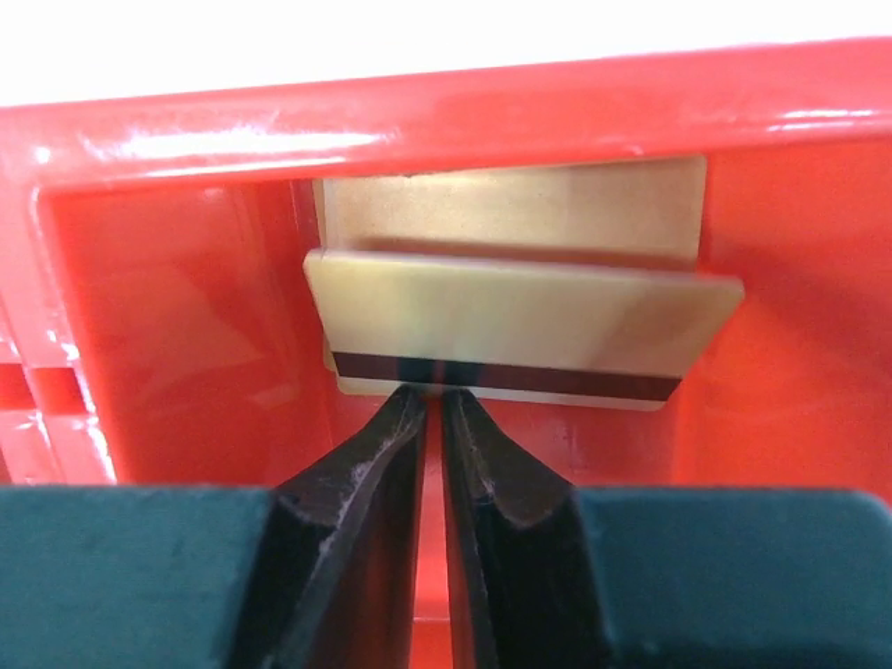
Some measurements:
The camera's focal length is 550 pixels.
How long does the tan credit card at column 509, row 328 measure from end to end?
It's about 0.09 m long.
